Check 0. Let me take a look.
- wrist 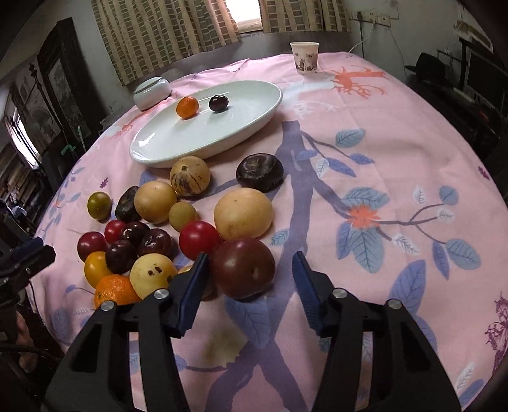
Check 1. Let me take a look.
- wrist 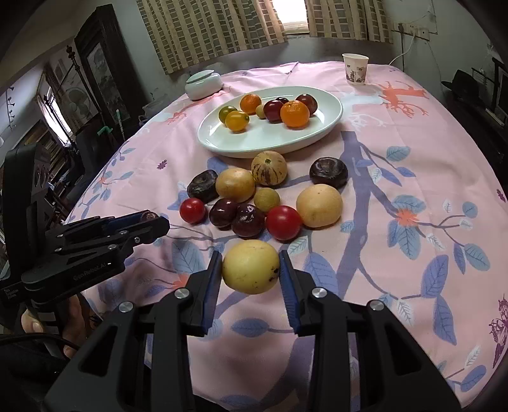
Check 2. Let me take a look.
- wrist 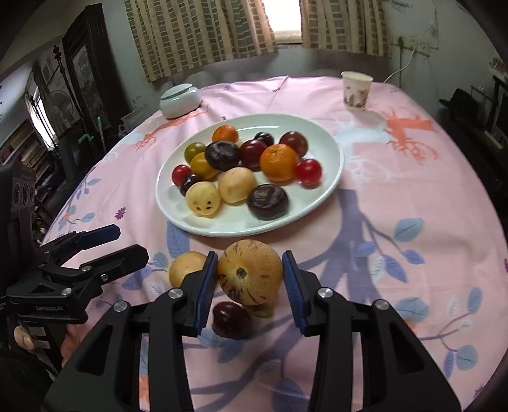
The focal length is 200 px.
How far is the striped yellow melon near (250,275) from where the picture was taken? 10.7 cm, roughly.
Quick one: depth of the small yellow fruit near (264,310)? 14.2 cm from the camera.
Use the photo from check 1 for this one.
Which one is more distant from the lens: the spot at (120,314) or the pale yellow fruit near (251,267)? Probably the pale yellow fruit near (251,267).
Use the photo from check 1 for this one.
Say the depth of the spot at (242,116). I'd estimate 30.7 cm.
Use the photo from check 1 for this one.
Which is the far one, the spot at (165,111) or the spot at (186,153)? Farther: the spot at (165,111)
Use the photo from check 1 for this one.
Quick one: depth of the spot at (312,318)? Estimated at 6.3 cm.
